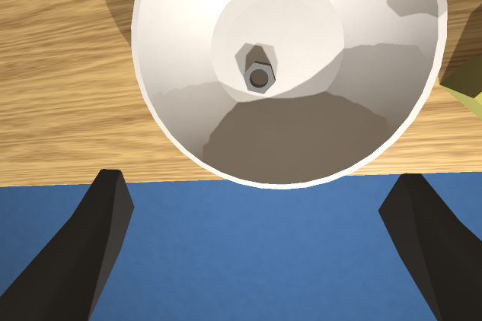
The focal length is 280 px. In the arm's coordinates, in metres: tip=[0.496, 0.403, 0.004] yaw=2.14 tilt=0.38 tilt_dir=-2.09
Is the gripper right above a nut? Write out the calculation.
Nut: pixel (259, 87)
Spot straight below the gripper: (270, 114)
Gap right in the image ≈ -0.008 m
Gap up in the image ≈ 0.018 m
Image right, in the arm's axes = (cos(yaw), sin(yaw)) = (cos(2.14), sin(2.14)) = (-0.539, 0.842)
Image up, in the arm's axes = (-sin(yaw), cos(yaw)) = (-0.842, -0.539)
Move = gap right * image right + gap up * image up = -0.008 * (-0.539, 0.842) + 0.018 * (-0.842, -0.539) = (-0.011, -0.016) m
Goal = tip + move = (0.496, 0.403) + (-0.011, -0.016) = (0.485, 0.387) m
Length of the move = sqrt((-0.011)^2 + (-0.016)^2) = 0.019 m
Lined up (within 0.02 m)? 0.019 < 0.02, so yes
